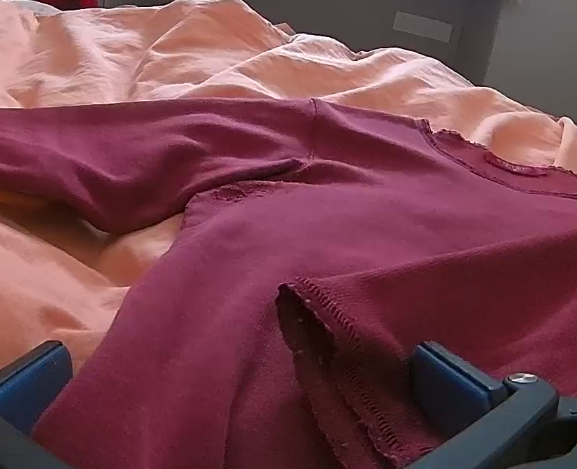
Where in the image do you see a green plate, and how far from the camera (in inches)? not in this picture
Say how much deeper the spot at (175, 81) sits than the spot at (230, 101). 3.8 in
